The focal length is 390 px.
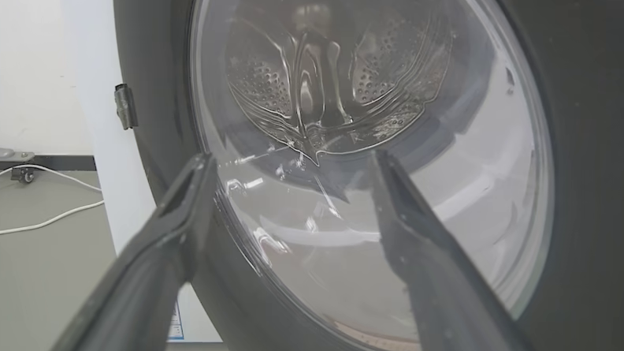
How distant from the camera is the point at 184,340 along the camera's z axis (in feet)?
2.099

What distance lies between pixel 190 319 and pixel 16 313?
0.375 meters

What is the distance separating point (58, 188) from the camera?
3.435 feet

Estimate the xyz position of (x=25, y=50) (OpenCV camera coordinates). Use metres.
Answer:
(-0.737, -0.318, 0.930)

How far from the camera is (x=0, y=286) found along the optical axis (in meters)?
0.757

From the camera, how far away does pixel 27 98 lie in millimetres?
998

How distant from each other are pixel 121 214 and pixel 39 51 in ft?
2.388

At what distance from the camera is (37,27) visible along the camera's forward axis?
0.901 m

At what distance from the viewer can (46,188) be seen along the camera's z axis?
104.4 cm

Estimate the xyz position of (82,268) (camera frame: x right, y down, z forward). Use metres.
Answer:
(-0.484, 0.196, 0.810)

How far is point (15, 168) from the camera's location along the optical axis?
3.459 ft

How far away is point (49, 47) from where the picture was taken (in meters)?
0.930

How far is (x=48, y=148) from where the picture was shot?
3.545ft

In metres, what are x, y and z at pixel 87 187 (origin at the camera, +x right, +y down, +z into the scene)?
(-0.628, 0.034, 1.058)
